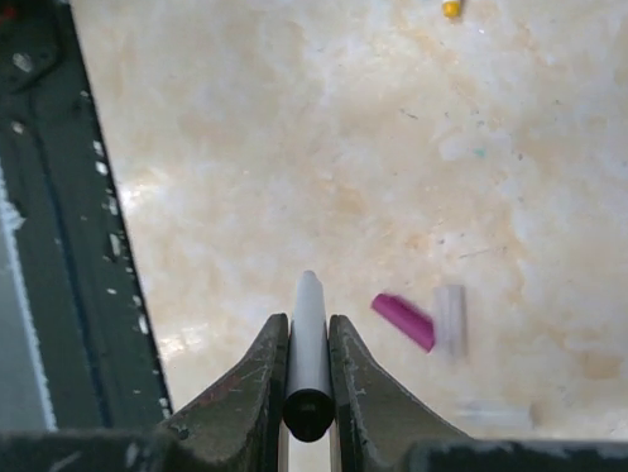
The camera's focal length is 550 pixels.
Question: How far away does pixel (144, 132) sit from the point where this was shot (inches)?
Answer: 16.1

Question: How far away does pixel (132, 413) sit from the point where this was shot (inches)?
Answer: 16.0

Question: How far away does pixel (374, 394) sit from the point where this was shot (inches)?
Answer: 3.6

